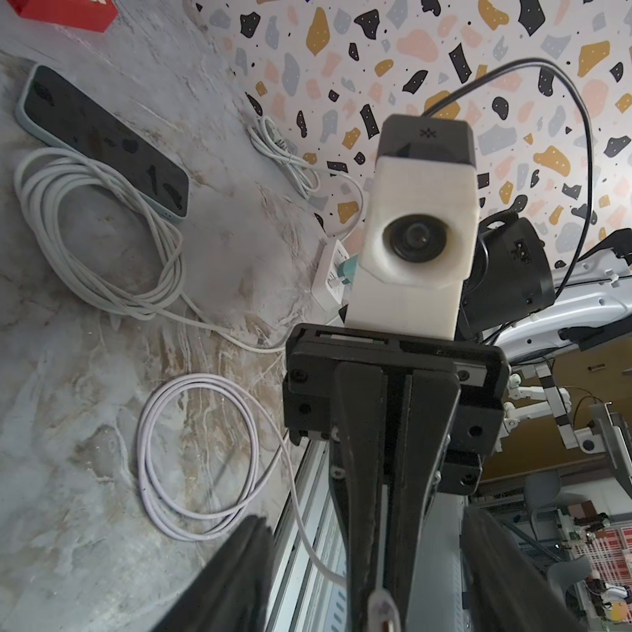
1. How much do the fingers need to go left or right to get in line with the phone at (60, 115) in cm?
Best guess: 26.9 cm to the left.
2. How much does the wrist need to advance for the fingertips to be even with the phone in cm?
About 29.4 cm along the axis.
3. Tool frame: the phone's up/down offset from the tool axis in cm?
Shift 10.5 cm up to line up.
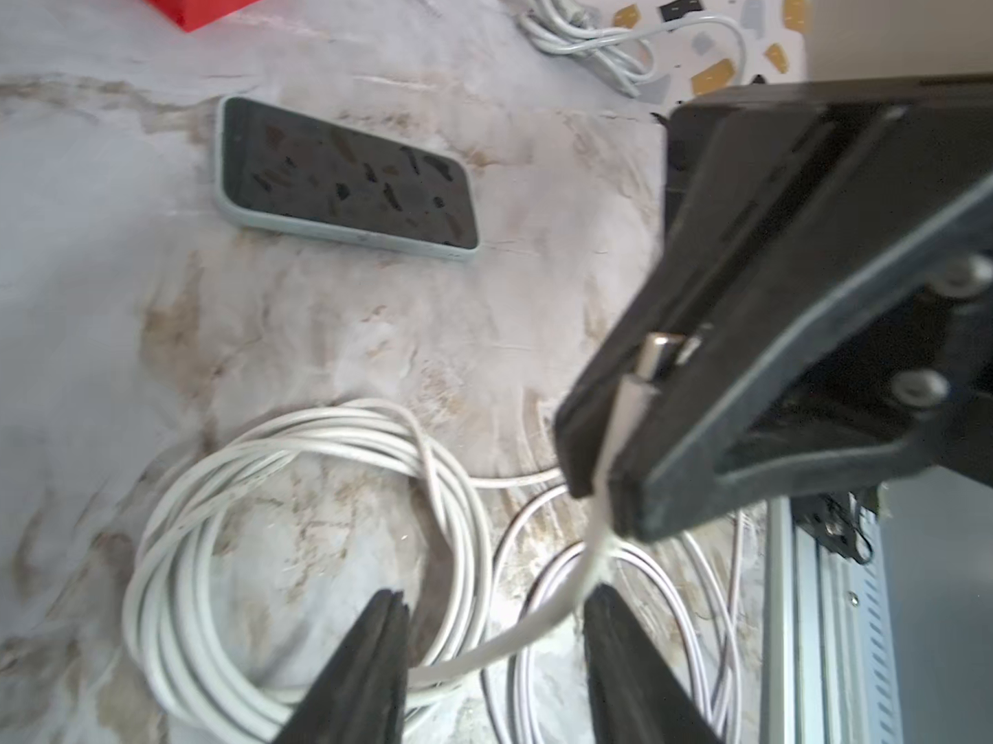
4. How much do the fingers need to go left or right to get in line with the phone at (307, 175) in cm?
Best guess: 10.3 cm to the left.
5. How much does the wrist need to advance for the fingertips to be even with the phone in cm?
About 19.9 cm along the axis.
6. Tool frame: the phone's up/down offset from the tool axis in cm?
Shift 5.4 cm up to line up.
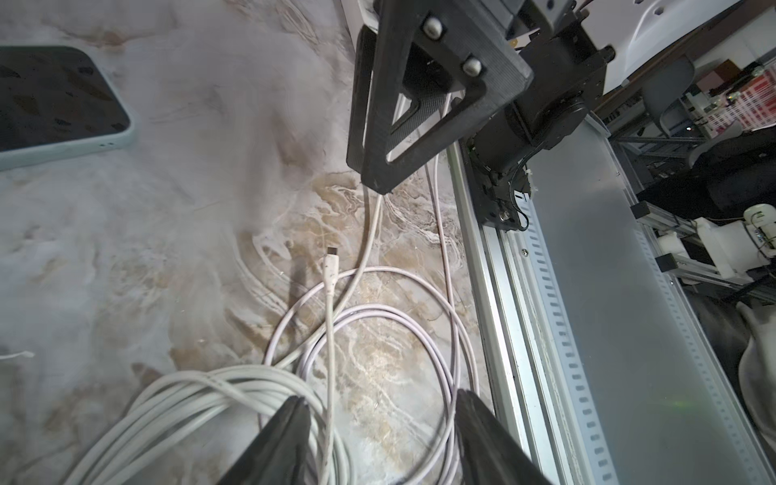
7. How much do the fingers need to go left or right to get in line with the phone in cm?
Best guess: 19.3 cm to the left.
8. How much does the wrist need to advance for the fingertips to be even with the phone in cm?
About 12.1 cm along the axis.
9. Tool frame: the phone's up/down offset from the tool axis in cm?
Shift 8.3 cm up to line up.
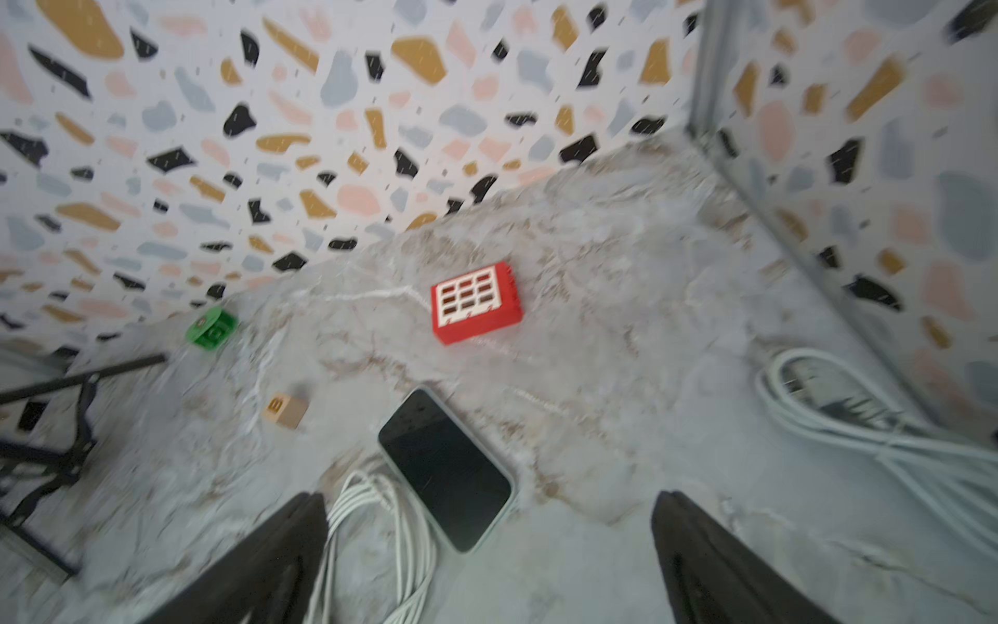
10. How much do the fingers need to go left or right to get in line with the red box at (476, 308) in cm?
Best guess: 2.1 cm to the left.
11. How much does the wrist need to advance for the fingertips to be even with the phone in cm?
About 17.3 cm along the axis.
